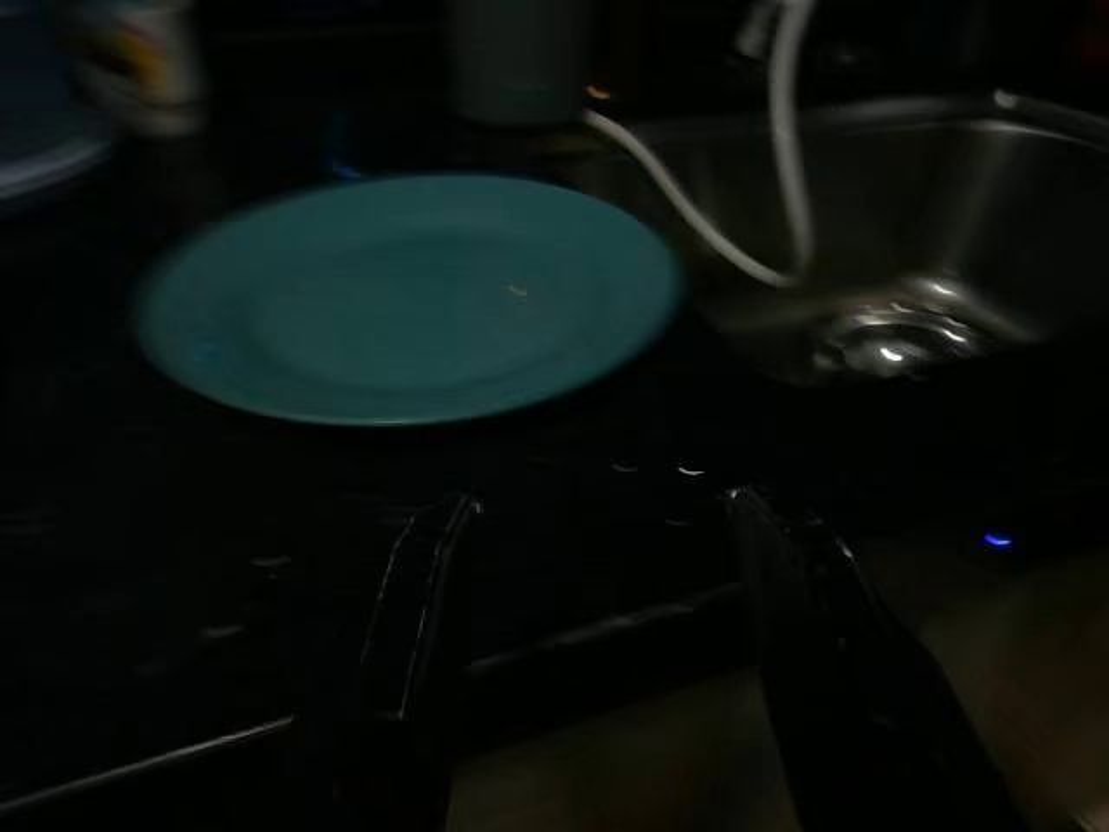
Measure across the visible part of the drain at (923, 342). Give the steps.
Real size: about 14.3 cm
Endpoints: (817, 342), (988, 342)
Size in the image = 988 - 817 = 171 px
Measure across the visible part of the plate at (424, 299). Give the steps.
Real size: about 21.9 cm
Endpoints: (141, 299), (676, 299)
Size in the image = 676 - 141 = 535 px
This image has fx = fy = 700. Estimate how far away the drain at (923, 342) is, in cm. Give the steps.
Distance = focal length * real size / size in the image = 700 * 14.3 / 171 = 58.5 cm
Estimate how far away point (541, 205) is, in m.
0.372
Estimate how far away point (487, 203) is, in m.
0.378
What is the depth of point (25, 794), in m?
0.147
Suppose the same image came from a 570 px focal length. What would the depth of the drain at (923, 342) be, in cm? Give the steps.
Distance = focal length * real size / size in the image = 570 * 14.3 / 171 = 47.7 cm
